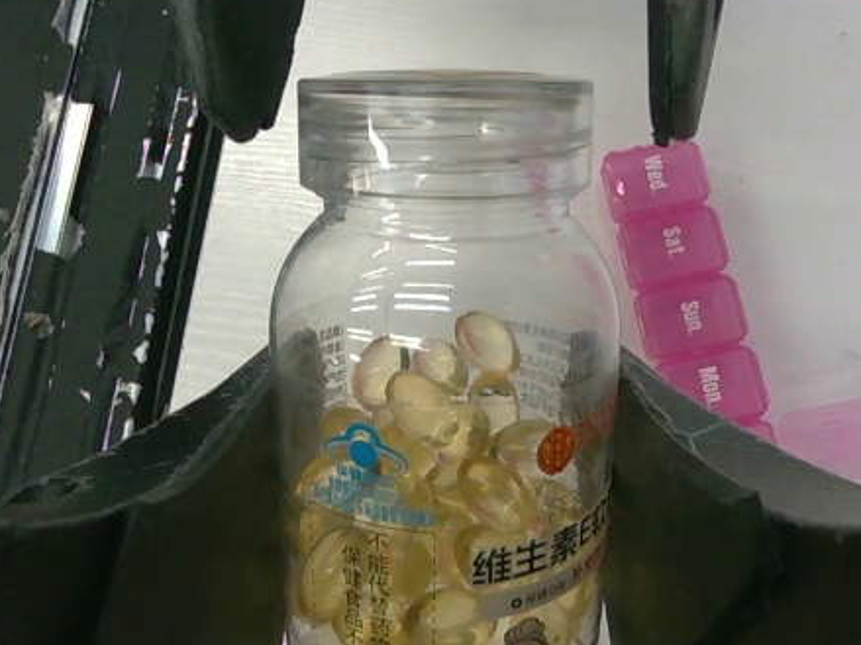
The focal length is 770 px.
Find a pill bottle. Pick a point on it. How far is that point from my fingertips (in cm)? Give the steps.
Where the fingertips would meet: at (447, 344), depth ≈ 14.9 cm
Pill bottle: at (446, 318), depth ≈ 9.0 cm
Forward = object depth - fingertip depth = 9.0 - 14.9 = -5.9 cm
Right of the fingertips ≈ 0.1 cm
Down from the fingertips ≈ -1.0 cm
Distance = sqrt(forward^2 + right^2 + down^2) = sqrt((-5.9)^2 + 0.1^2 + (-1.0)^2) = 6.0 cm
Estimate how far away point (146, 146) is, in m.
0.339
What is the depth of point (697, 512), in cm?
7.8
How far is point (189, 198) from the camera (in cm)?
33.5
